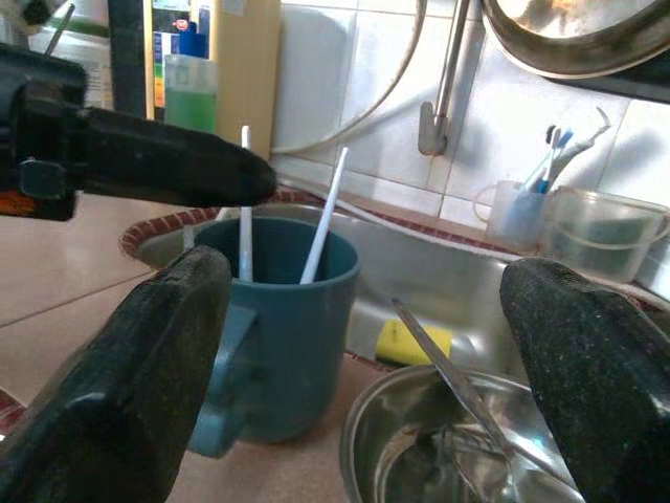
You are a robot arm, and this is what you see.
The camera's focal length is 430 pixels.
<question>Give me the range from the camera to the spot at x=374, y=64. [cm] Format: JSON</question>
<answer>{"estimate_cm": 64.2}</answer>
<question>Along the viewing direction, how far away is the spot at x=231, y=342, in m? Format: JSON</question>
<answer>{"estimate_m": 0.147}</answer>
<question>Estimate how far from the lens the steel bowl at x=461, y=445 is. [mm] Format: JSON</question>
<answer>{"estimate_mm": 206}</answer>
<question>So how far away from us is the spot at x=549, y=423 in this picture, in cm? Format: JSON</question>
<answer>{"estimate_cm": 8.1}</answer>
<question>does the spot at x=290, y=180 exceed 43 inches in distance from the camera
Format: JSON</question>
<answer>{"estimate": false}</answer>
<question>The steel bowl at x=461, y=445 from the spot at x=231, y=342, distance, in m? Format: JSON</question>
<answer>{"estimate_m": 0.131}</answer>
